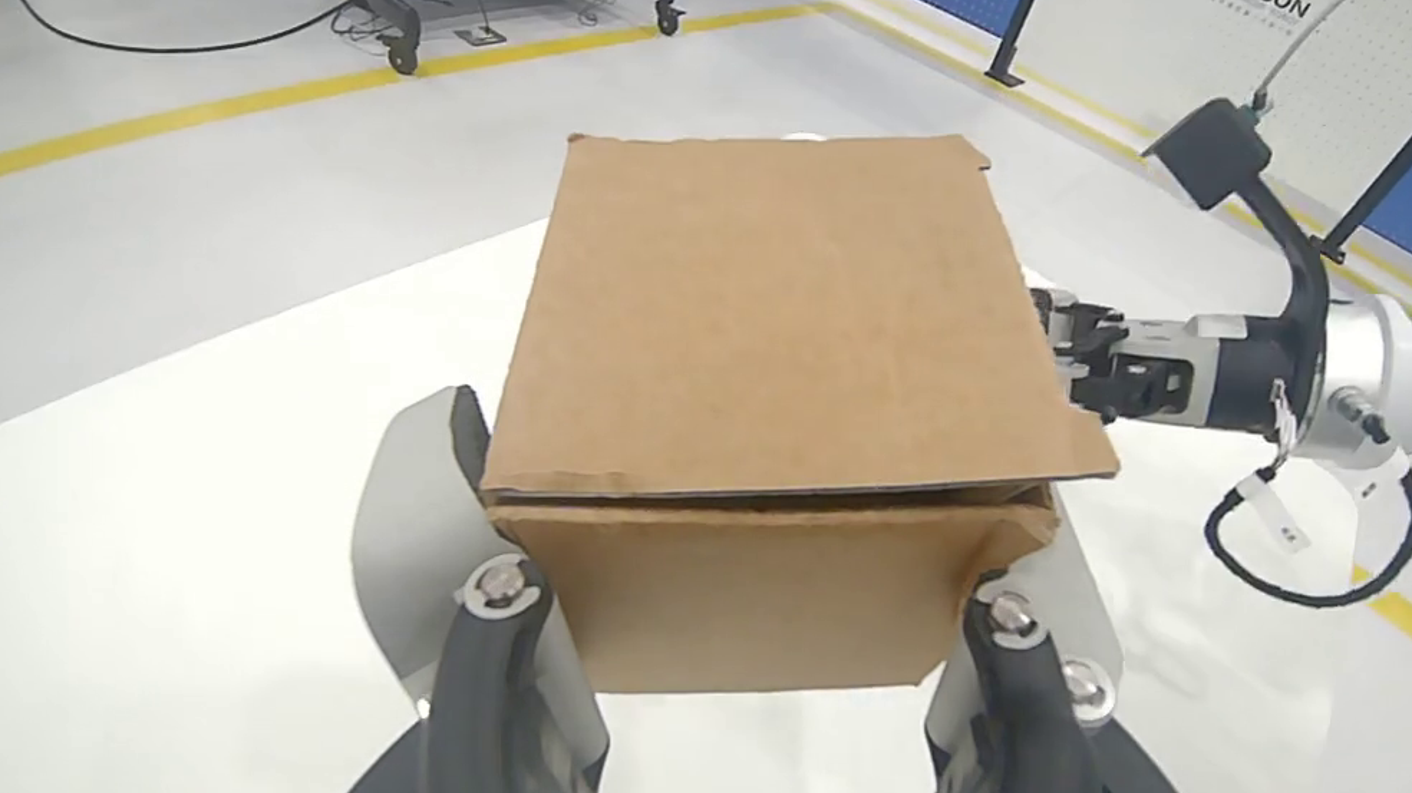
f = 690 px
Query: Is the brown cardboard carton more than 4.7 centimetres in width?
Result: yes
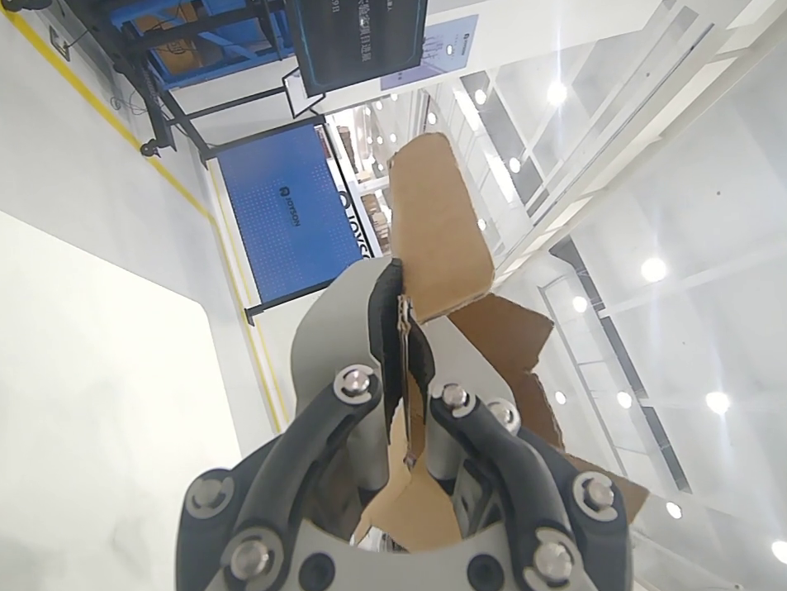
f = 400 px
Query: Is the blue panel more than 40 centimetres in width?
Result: yes
